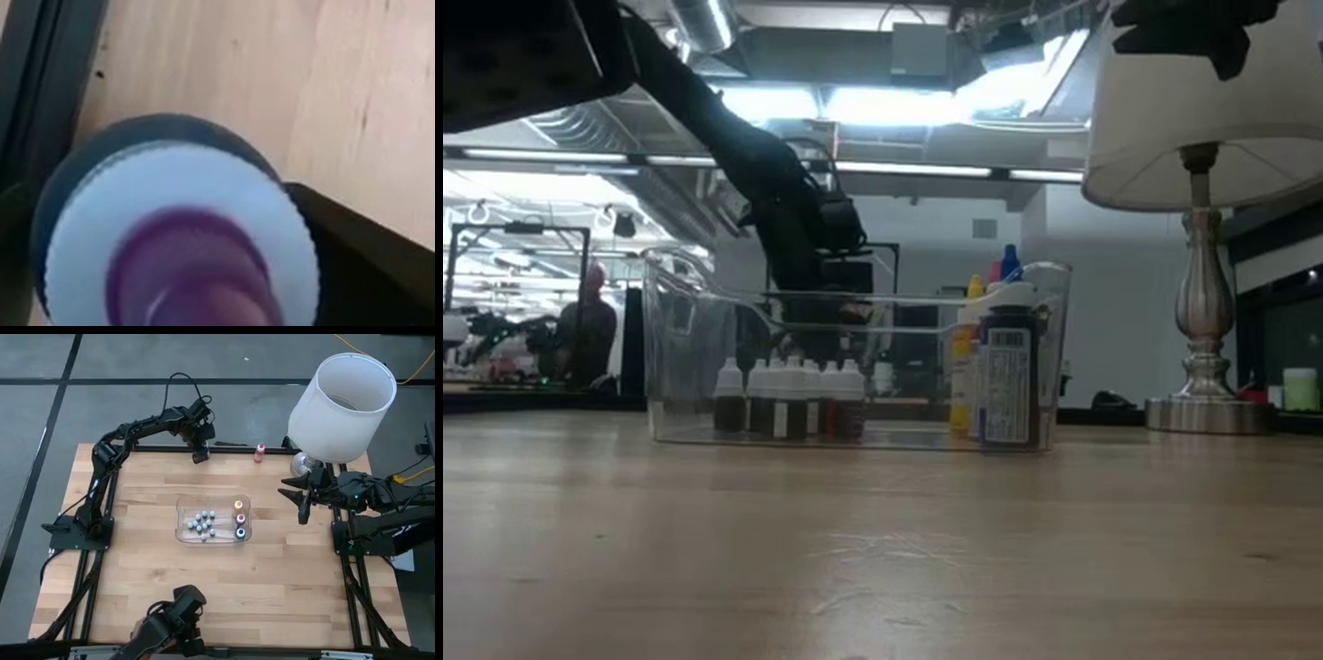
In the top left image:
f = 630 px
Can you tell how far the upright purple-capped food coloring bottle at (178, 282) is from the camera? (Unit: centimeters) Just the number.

5.7

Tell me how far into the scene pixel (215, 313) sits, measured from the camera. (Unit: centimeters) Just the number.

5.3

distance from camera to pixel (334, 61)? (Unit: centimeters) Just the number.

16.5

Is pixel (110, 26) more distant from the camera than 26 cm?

no

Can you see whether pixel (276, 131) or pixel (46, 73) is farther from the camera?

pixel (276, 131)

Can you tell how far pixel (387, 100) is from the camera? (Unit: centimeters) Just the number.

16.8

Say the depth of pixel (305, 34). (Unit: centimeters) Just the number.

16.3

